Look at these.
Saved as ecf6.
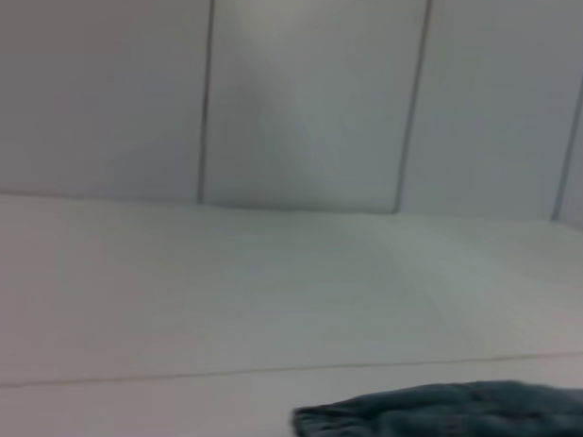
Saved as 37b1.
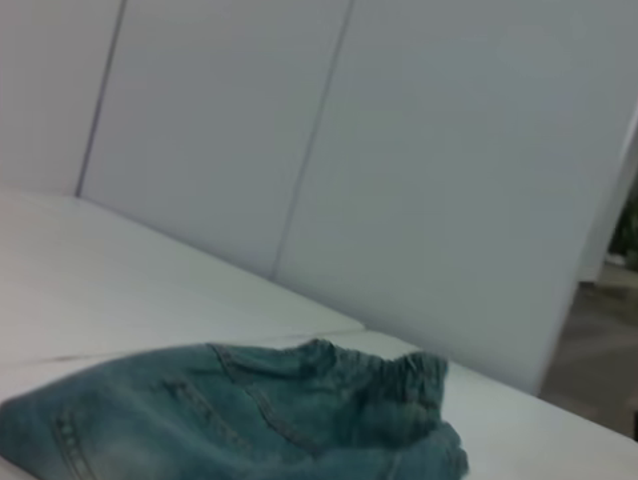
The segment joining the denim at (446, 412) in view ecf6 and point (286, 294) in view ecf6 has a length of 11.4 inches.
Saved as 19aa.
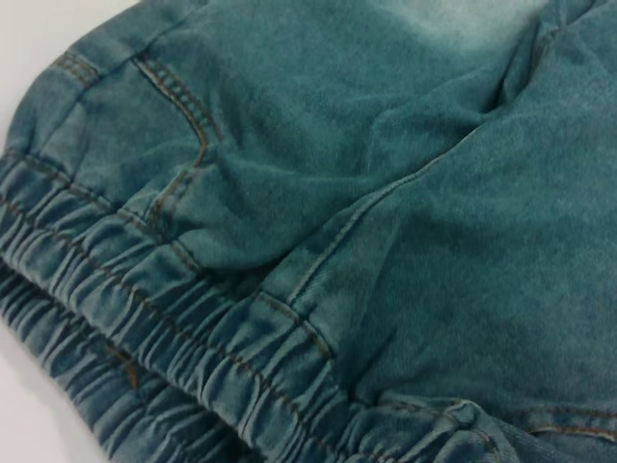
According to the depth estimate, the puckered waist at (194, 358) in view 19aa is 8.2 inches from the camera.
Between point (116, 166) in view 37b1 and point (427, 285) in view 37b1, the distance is 22.2 inches.
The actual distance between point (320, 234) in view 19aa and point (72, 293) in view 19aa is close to 3.8 inches.
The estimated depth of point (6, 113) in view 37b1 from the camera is 45.6 inches.
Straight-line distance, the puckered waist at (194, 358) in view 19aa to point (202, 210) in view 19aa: 2.4 inches.
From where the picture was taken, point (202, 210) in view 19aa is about 9.4 inches away.
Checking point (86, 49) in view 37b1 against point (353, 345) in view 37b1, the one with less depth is point (353, 345) in view 37b1.
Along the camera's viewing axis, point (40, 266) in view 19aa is 8.7 inches out.
